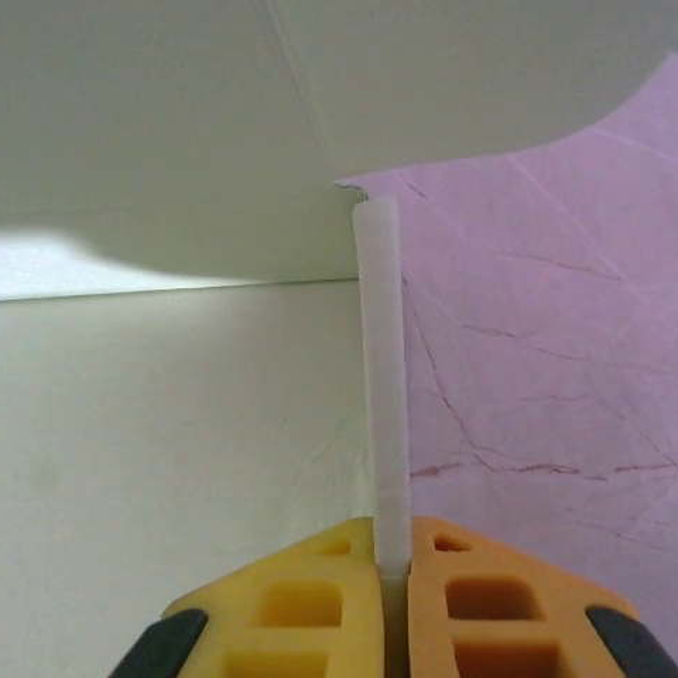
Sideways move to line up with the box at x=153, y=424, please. Left: 5 centimeters.
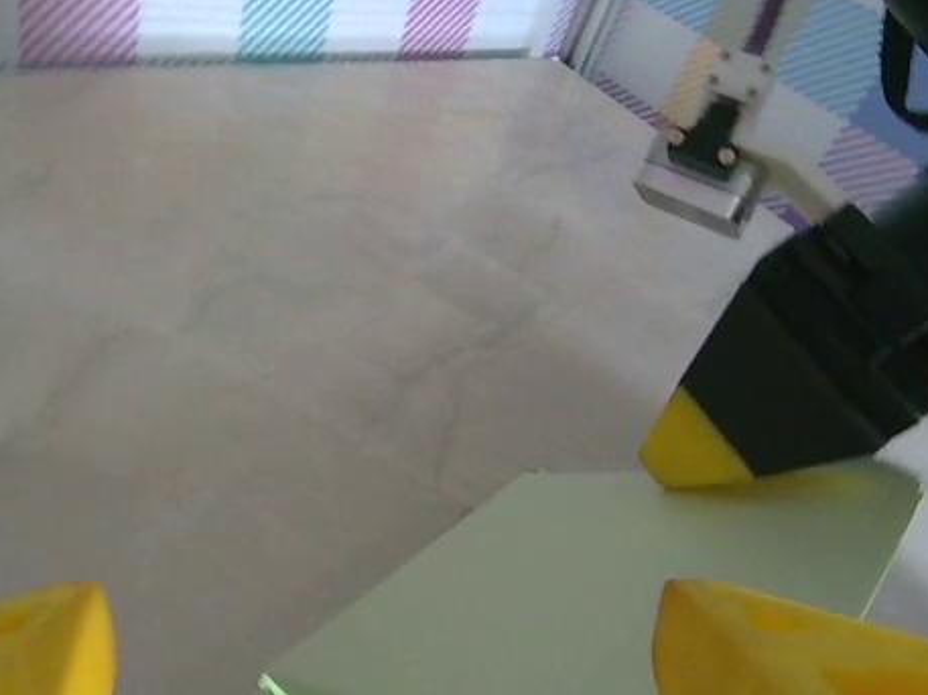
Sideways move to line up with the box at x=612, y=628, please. Right: 6 centimeters.
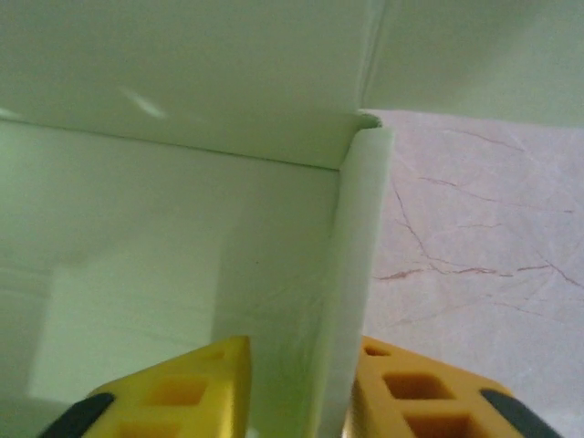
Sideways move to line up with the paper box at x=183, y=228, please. Left: 3 centimeters.
